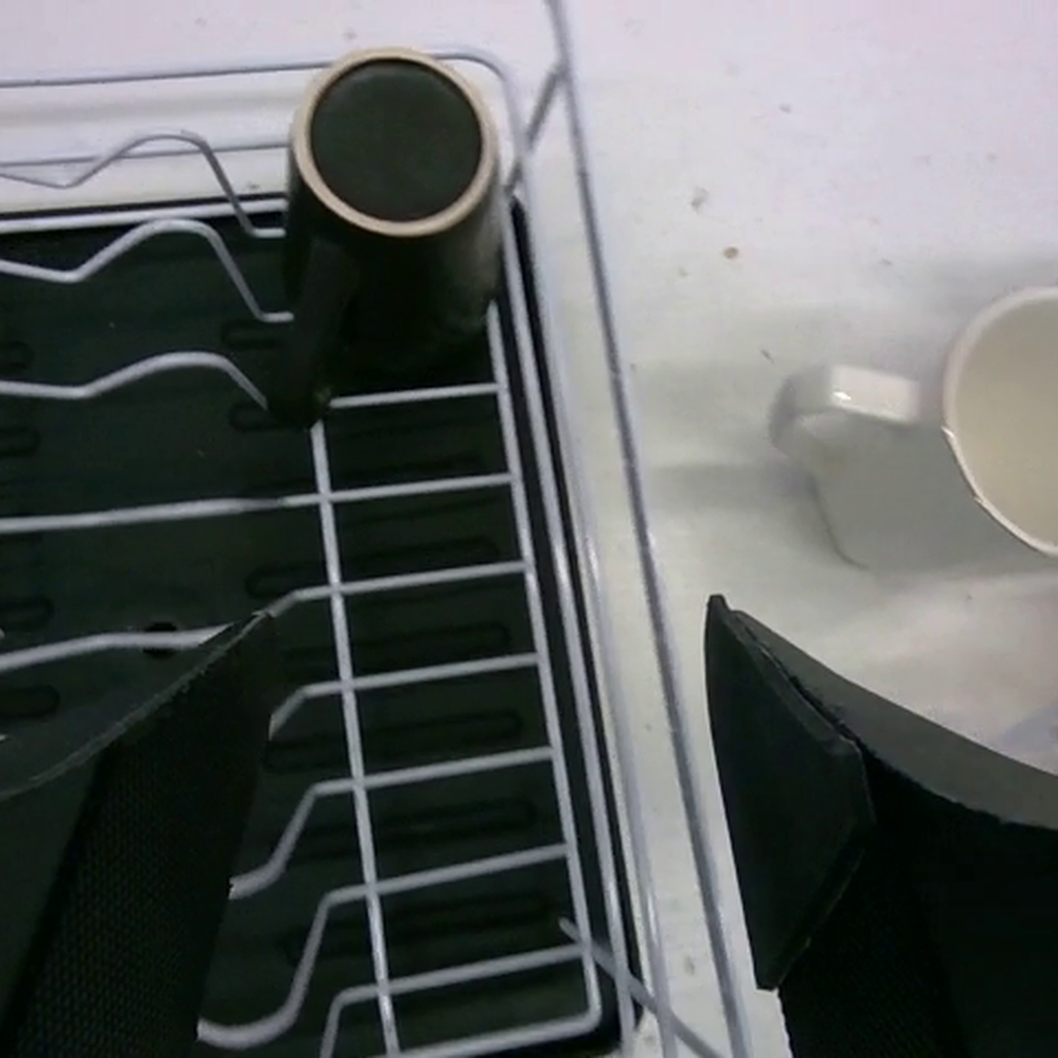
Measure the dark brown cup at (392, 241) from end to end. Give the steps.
Actual span ≈ 9.8 cm
Edges: (379, 380), (410, 51)
Span in pixels = √((410 - 379)² + (380 - 51)²) = 330 px
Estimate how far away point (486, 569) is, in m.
0.30
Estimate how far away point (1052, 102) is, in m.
0.41
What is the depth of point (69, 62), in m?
0.35
